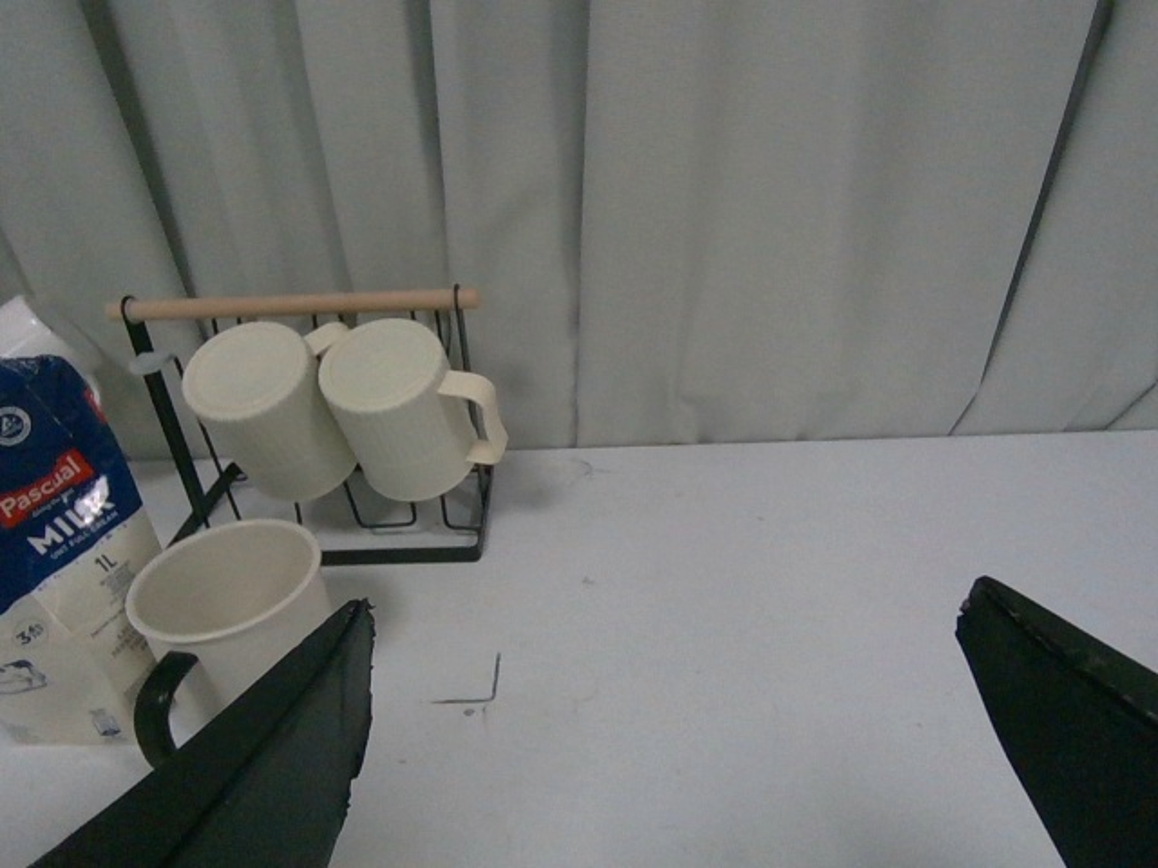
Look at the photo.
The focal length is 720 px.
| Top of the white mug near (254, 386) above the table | 17 cm |
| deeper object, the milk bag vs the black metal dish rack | The black metal dish rack |
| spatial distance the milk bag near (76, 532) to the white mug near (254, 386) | 12 cm |
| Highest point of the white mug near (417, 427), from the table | 17 cm |
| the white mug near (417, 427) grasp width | 8 cm |
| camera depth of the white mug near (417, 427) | 43 cm |
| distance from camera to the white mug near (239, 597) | 42 cm |
